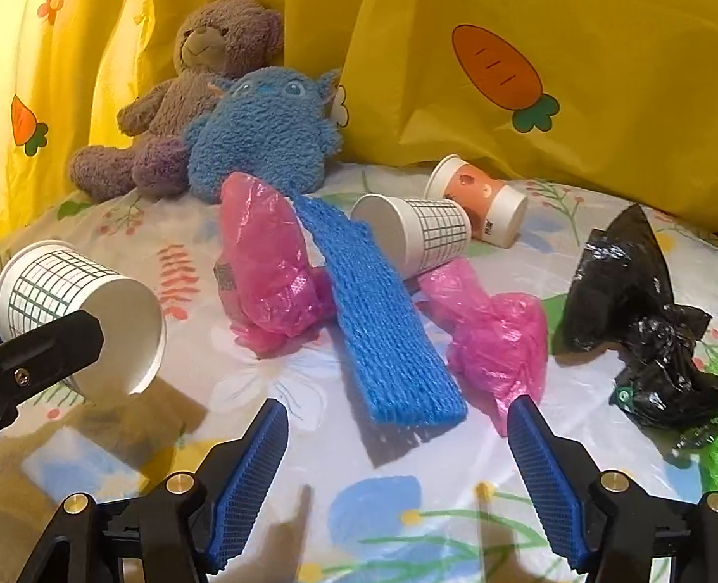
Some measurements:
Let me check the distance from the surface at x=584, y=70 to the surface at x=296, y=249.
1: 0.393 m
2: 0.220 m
1
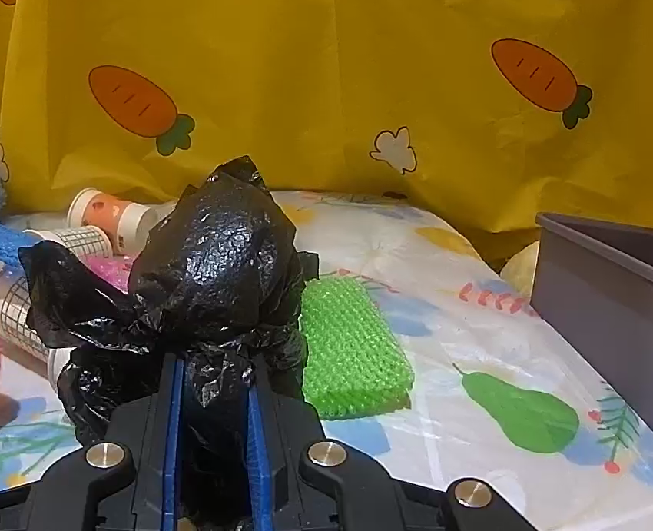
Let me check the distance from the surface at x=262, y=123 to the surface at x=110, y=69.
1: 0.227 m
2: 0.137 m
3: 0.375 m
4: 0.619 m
1
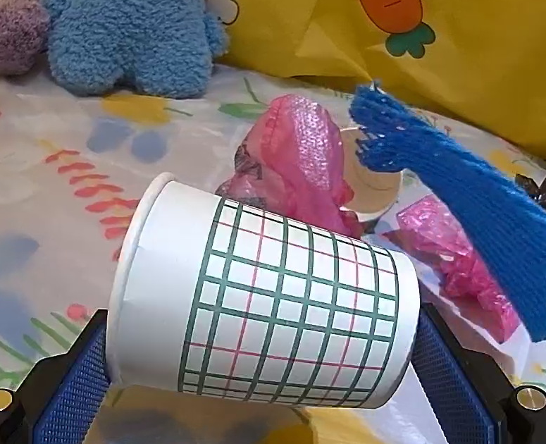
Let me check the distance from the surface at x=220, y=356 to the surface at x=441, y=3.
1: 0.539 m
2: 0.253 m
1
